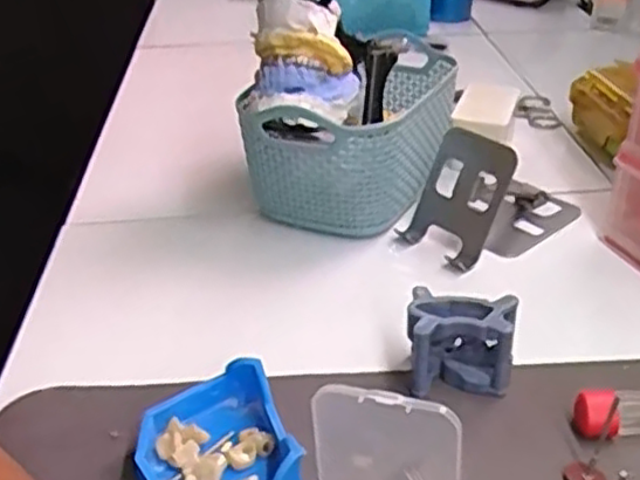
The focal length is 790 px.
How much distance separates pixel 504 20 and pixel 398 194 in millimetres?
602

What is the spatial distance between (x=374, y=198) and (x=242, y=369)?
6.95 inches

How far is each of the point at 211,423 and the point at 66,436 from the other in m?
0.068

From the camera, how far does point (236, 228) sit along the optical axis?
21.38 inches

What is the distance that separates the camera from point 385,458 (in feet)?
1.080

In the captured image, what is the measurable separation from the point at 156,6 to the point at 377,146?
0.730 metres

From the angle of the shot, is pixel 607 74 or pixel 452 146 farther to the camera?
pixel 607 74

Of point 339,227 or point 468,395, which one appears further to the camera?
point 339,227

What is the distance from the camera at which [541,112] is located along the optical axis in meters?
0.706

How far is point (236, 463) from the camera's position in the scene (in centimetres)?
35.1

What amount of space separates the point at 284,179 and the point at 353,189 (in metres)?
0.047

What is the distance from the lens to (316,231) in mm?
534

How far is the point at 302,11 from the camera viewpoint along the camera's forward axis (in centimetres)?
50.5

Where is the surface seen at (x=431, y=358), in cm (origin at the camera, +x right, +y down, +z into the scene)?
(5.6, 6.0, 39.7)

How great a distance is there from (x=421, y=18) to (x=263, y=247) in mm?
510

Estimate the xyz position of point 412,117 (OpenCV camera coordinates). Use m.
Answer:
(0.060, -0.079, 0.507)

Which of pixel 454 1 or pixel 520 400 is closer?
pixel 520 400

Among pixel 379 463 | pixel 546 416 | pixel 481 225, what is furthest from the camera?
pixel 481 225

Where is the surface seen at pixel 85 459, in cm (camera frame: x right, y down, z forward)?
(-10.7, 10.0, 36.9)

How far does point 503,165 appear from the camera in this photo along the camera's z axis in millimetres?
485

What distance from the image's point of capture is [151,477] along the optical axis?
1.122 feet

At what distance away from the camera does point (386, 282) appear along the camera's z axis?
522 millimetres

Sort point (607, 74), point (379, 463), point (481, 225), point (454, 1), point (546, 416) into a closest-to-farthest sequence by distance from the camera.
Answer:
point (379, 463) → point (546, 416) → point (481, 225) → point (607, 74) → point (454, 1)
